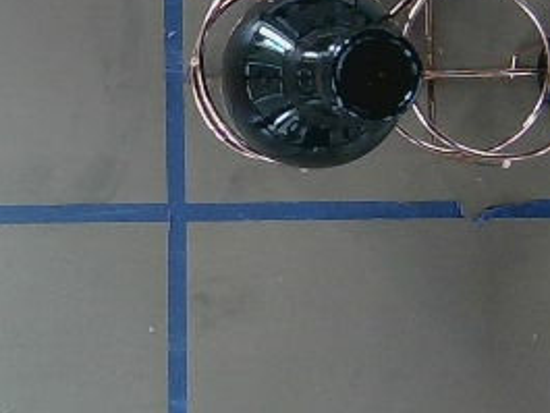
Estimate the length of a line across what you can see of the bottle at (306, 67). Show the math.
Real size ≈ 6.9 cm
Endpoints: (258, 5), (370, 149)
Size in the image = √((370 - 258)² + (149 - 5)²) = 182 px
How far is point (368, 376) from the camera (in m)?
0.52
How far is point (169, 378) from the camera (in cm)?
52.2
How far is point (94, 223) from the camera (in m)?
0.52
